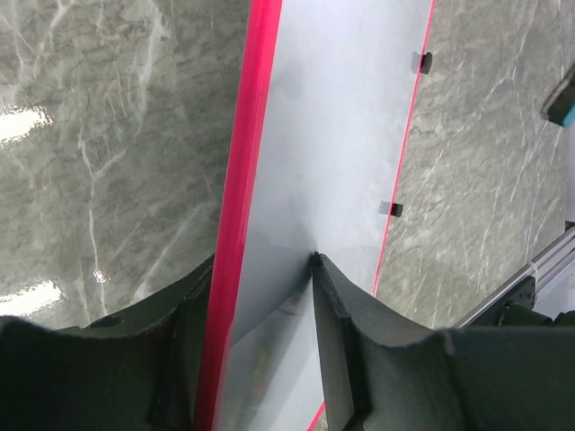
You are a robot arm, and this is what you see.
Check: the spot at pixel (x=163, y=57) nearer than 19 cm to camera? no
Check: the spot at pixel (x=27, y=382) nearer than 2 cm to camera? no
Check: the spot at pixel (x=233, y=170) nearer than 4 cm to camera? no
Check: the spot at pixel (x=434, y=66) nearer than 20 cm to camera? no
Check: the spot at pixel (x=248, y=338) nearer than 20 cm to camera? yes
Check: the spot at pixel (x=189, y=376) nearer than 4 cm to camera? no
